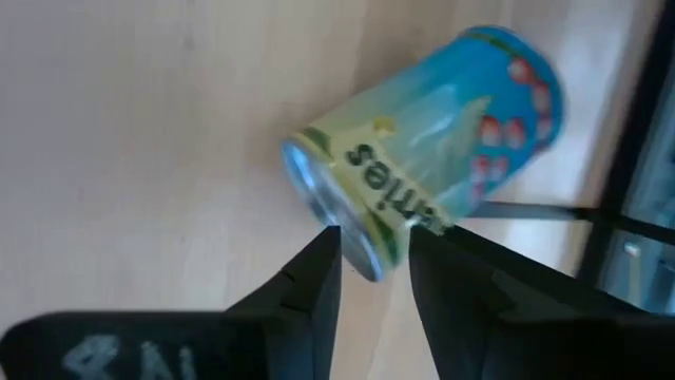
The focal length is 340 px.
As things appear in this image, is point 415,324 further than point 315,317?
Yes

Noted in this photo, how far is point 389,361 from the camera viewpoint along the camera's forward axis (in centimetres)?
21.8

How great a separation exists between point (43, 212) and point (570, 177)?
12.39 inches

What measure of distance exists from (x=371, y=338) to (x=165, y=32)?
0.191m

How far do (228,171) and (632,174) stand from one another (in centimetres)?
30.4

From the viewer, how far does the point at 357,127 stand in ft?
0.341

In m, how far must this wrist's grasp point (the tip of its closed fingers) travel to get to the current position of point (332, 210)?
0.018

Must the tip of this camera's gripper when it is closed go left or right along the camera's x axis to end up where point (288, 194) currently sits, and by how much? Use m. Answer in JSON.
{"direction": "left", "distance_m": 0.034}

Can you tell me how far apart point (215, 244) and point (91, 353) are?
0.123 m

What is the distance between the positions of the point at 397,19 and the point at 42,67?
0.473 ft

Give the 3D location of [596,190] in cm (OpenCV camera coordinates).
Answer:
(21.3, 0.2, 27.6)

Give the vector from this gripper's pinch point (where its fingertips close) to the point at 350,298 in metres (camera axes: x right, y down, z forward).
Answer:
(-0.003, 0.044, 0.083)

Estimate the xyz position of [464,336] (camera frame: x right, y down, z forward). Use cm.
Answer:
(2.6, 3.0, 6.8)

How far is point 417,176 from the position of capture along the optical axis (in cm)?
10.3

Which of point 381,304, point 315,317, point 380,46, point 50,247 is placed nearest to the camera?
point 315,317

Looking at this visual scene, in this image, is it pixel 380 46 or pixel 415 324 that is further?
pixel 415 324

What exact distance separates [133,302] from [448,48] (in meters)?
0.163

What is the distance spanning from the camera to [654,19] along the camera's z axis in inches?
10.01

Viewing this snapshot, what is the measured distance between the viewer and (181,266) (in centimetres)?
14.8

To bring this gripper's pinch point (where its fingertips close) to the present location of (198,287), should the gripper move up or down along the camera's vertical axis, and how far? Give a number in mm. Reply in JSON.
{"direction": "down", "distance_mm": 27}

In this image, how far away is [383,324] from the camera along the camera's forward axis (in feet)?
0.682

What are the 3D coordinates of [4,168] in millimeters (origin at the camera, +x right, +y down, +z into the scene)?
(-113, -7, 114)

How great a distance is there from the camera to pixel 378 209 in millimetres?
99

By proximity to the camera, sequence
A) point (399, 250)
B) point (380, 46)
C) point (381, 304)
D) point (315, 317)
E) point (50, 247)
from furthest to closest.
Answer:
point (381, 304) > point (380, 46) > point (50, 247) > point (399, 250) > point (315, 317)

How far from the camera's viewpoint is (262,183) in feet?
0.507

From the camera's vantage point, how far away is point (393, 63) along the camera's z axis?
0.556 feet
